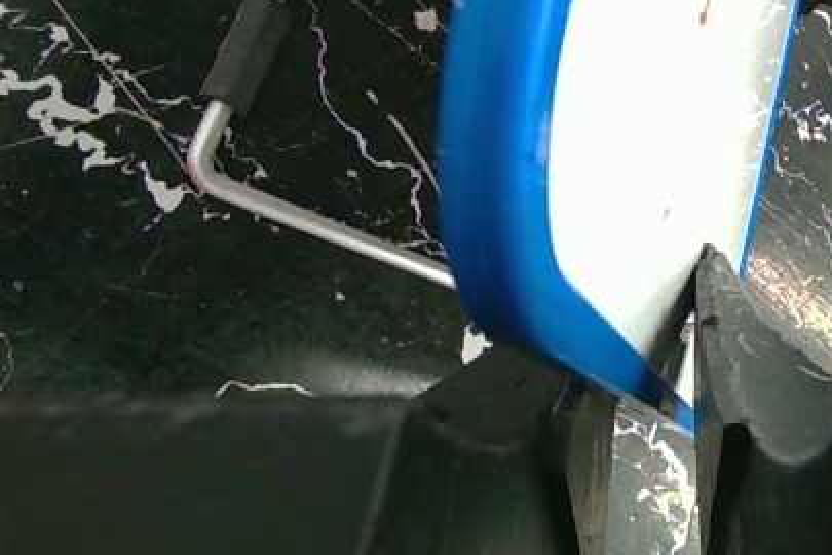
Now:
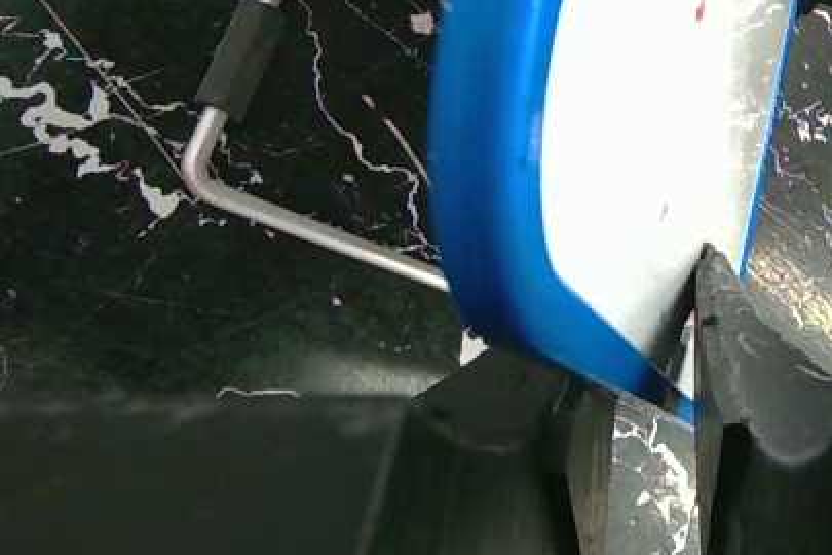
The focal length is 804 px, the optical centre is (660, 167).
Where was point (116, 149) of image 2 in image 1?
[121, 142]
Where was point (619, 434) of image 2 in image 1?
[619, 431]
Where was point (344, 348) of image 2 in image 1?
[347, 343]
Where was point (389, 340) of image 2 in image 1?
[392, 335]
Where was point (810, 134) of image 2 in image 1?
[809, 134]
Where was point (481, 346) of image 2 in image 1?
[484, 343]
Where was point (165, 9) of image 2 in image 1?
[171, 3]
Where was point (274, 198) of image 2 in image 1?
[278, 192]
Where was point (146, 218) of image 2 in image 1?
[152, 212]
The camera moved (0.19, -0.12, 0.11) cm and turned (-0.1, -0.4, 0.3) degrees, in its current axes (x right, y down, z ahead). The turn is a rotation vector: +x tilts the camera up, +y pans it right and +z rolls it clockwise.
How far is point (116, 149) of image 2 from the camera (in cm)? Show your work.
Match in image 1: (121, 142)
Lens distortion: small
Corrected for the turn = (121, 142) rotated by (0.1, 0.4, -0.3) degrees = (129, 144)
Disparity in x = 129 - 116 = 13 px
Pixels from centre = 129 - 660 = -531 px
Depth = (focal length * move right - pixels from centre * move ahead) / disparity = (804 * 0.19 - (-531) * 0.11) / 13 = (152.76 - (-58.41)) / 13 = 211.17 / 13 = 16.2 cm
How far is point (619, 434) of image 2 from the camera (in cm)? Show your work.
Match in image 1: (619, 431)
Lens distortion: small
Corrected for the turn = (619, 431) rotated by (0.1, 0.4, -0.3) degrees = (626, 430)
Disparity in x = 626 - 619 = 7 px, too small to triangulate
Depth by eye ~ 23.6 cm
